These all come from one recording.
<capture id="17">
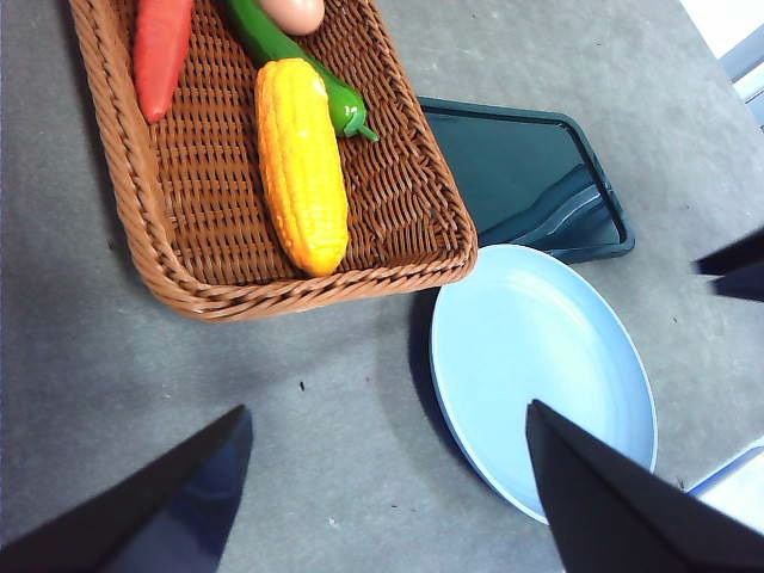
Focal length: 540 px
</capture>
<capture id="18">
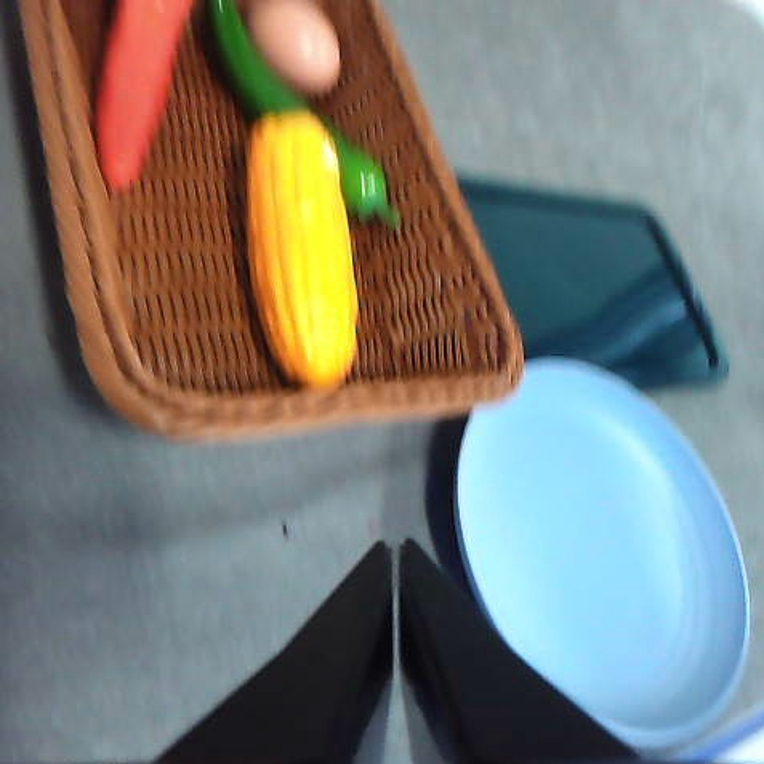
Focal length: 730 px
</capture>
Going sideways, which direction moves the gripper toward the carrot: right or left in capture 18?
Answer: Left
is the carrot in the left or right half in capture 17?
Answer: Left
